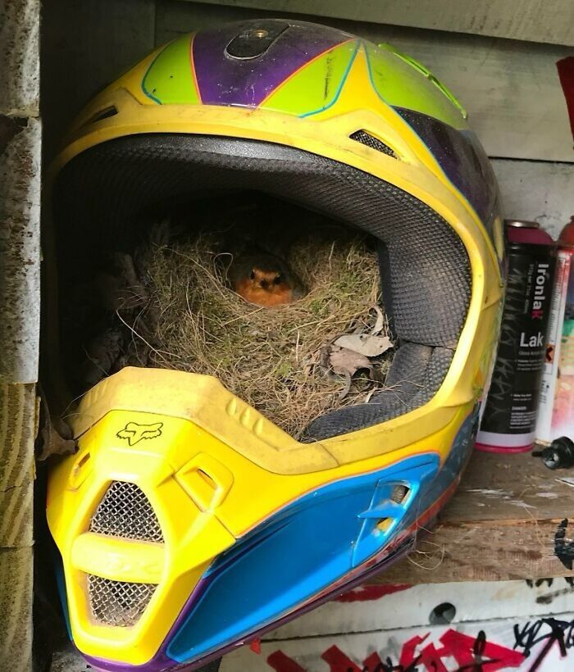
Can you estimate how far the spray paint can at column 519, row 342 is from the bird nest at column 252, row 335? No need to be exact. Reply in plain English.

The actual distance between the bird nest at column 252, row 335 and the spray paint can at column 519, row 342 is close to 20 centimetres.

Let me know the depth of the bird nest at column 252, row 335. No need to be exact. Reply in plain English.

The z-distance from the camera to the bird nest at column 252, row 335 is 63 centimetres.

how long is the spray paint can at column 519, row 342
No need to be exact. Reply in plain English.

The estimated length of the spray paint can at column 519, row 342 is 17 centimetres.

